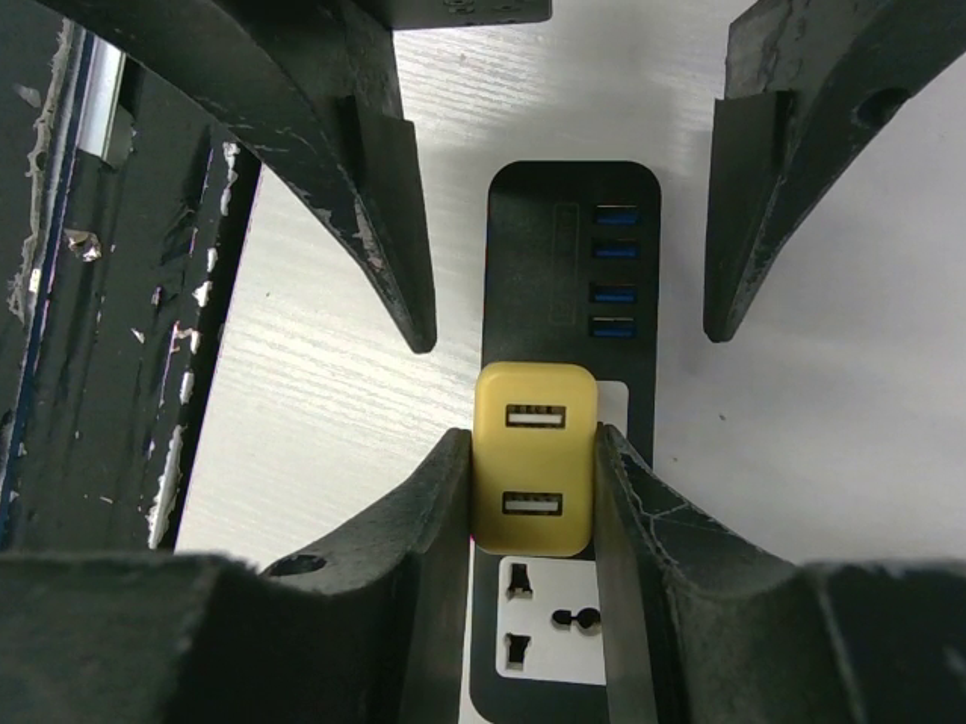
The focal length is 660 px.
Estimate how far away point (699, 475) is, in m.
0.214
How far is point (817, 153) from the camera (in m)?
0.116
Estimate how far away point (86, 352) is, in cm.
23.4
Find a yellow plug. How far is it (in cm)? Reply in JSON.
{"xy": [535, 398], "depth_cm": 13.5}
